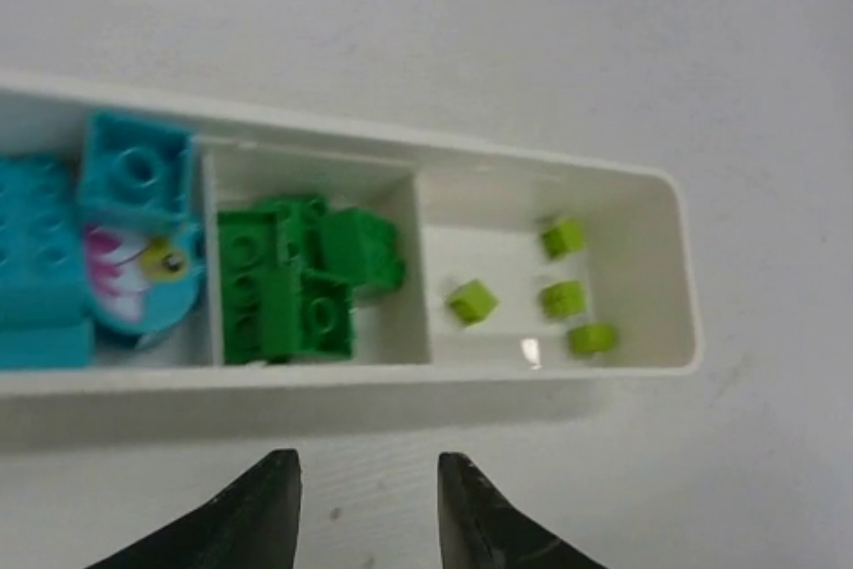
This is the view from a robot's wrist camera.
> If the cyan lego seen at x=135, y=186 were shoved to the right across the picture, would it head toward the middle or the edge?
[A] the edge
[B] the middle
[B]
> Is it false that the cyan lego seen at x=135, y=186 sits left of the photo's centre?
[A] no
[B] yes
[A]
